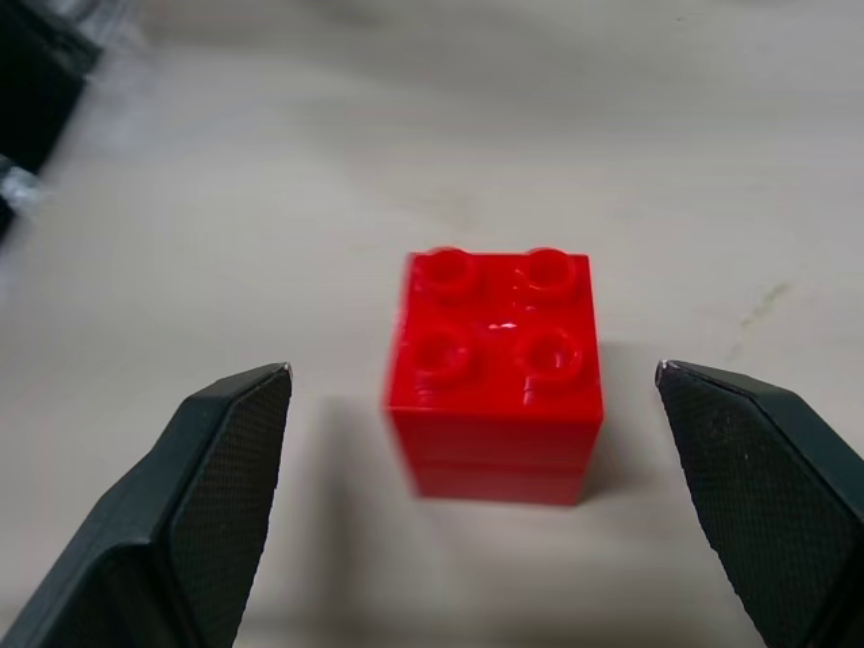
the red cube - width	1.3 inches.
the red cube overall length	1.8 inches.
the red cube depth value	3.2 inches.
